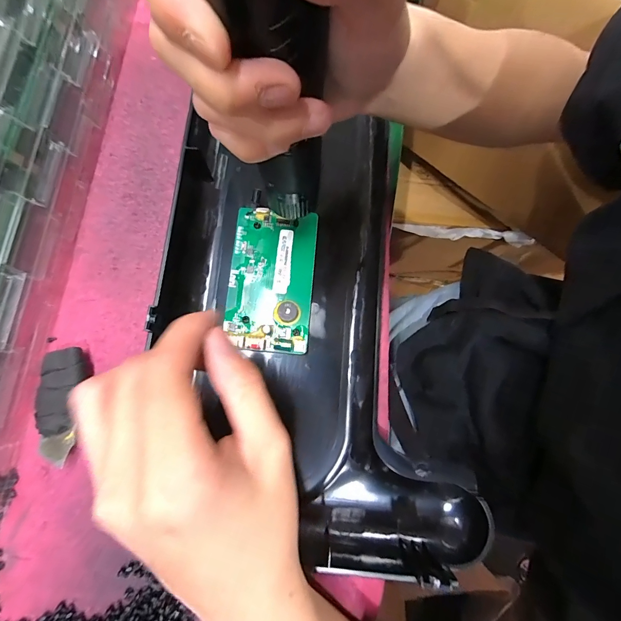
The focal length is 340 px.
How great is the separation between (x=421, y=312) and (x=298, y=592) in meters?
0.368

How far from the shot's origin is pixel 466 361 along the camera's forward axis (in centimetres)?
38.0

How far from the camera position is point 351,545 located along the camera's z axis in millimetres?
206

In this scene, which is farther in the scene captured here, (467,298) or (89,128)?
(467,298)

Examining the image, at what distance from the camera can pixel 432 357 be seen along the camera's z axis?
0.408 meters

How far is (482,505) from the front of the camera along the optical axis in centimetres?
20.2

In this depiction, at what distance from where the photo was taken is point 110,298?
252 millimetres

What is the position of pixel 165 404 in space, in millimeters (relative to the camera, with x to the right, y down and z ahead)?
(-51, 33, 120)

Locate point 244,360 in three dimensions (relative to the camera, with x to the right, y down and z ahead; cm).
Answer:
(-3.0, 2.3, 15.5)

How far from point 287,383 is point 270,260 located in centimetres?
9.0

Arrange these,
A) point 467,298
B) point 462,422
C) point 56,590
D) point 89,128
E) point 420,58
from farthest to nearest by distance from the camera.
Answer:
point 467,298 > point 462,422 > point 89,128 > point 56,590 > point 420,58

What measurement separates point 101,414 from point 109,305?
144mm

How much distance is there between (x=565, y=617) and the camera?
21.0 centimetres

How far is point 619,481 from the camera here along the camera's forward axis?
0.221 m

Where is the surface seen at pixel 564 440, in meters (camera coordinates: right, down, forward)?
(0.190, 0.098, 0.260)

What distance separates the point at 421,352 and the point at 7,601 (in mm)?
407

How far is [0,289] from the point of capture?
235 millimetres

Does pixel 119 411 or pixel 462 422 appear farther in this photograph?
pixel 462 422

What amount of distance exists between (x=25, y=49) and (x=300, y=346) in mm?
269

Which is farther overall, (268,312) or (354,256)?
(354,256)

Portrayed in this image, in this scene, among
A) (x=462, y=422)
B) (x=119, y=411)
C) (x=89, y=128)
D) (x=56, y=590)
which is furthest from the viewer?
(x=462, y=422)

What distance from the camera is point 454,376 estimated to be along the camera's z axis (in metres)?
0.382

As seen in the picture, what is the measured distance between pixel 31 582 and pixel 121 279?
0.663 feet
